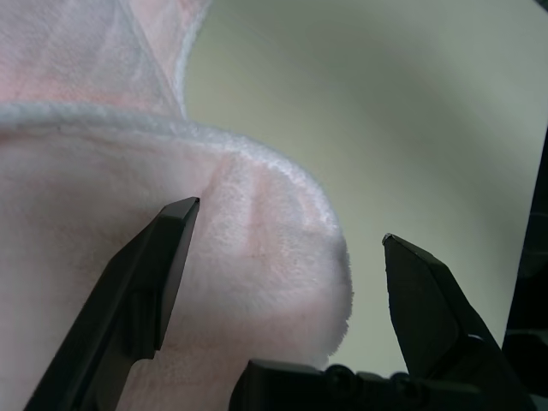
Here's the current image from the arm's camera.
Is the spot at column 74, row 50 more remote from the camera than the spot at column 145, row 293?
yes
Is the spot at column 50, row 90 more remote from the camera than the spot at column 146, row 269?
yes
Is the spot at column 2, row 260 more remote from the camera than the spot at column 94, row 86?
no
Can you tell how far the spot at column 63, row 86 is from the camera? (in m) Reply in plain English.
About 0.146 m.
